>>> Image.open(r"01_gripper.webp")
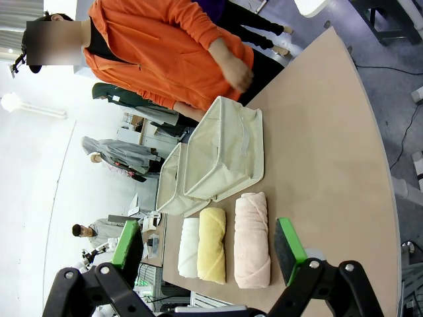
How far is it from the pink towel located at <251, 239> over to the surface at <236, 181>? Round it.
7 in
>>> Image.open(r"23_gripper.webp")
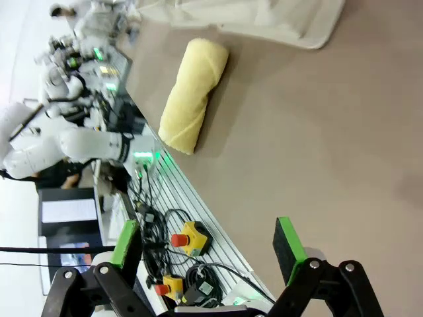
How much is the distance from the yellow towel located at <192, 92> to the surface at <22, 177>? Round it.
30 in
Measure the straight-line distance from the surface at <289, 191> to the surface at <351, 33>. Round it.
9 in
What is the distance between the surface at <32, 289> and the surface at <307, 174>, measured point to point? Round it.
113 in
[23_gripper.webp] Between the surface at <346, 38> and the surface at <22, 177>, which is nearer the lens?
the surface at <346, 38>
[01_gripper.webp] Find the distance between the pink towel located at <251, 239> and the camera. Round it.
19 in
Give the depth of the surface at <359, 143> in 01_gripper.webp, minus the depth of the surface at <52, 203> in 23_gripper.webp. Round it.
-28 in
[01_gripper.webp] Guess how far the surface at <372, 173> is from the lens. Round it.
13 in
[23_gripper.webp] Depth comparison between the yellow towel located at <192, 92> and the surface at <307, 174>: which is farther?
the yellow towel located at <192, 92>
